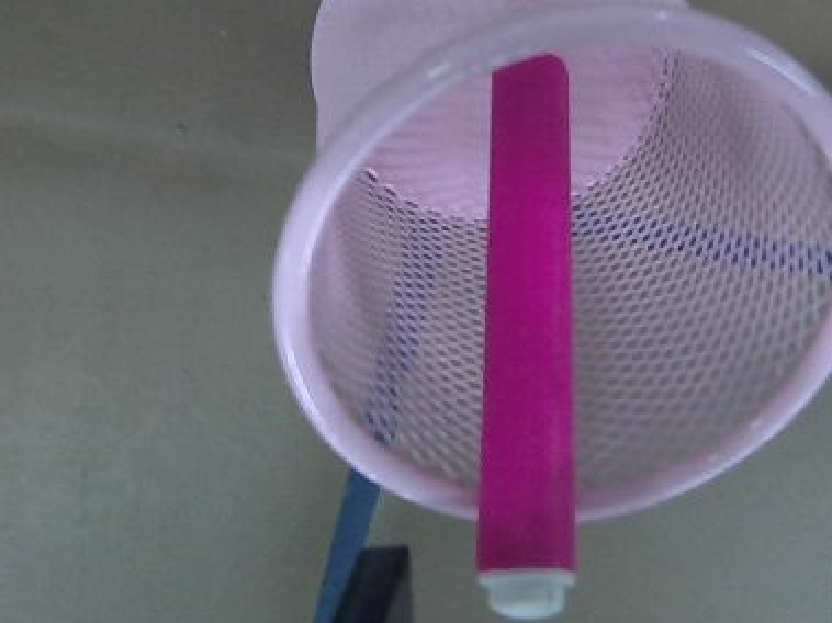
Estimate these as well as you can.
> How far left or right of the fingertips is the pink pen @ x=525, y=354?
left: 1.6 cm
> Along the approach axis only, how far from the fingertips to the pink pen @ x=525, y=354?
1.2 cm
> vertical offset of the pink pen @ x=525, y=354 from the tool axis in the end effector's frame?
up: 3.5 cm
